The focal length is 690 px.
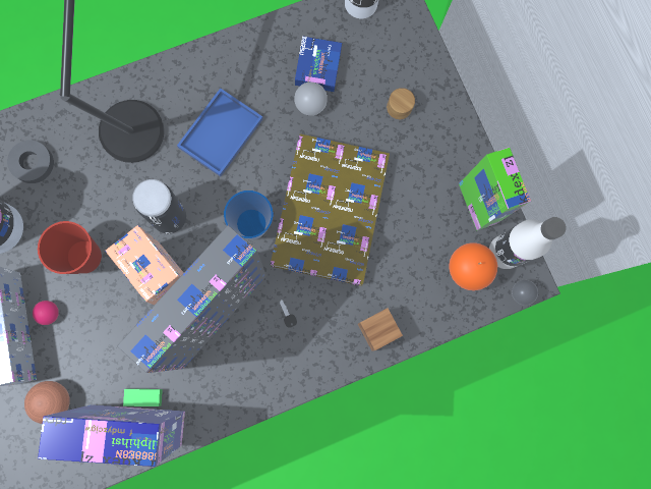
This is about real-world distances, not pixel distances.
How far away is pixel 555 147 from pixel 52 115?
94.0 cm

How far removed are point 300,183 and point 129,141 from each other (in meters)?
0.301

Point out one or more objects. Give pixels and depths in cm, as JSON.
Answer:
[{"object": "cylinder", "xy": [401, 103], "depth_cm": 119.4}, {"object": "ball", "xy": [46, 400], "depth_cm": 106.3}, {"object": "box", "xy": [144, 264], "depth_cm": 100.5}]

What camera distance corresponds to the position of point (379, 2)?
49.68 inches

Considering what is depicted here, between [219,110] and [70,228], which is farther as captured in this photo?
[219,110]

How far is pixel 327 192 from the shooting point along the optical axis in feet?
3.851

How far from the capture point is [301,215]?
1.166m

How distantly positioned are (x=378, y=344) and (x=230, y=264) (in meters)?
0.338

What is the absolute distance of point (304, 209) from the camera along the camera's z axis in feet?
3.830

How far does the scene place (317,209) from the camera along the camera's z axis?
1168mm

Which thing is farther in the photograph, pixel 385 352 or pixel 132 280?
pixel 385 352

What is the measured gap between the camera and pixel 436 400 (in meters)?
1.927

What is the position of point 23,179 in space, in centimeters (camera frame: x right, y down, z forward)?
(-50.6, -10.8, 116.3)

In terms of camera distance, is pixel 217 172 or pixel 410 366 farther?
pixel 410 366

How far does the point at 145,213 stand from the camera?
102.9cm

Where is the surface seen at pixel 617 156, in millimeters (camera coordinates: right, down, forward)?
(491, -148, 1163)

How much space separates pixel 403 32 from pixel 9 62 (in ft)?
4.352

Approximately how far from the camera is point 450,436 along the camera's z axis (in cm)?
191.4
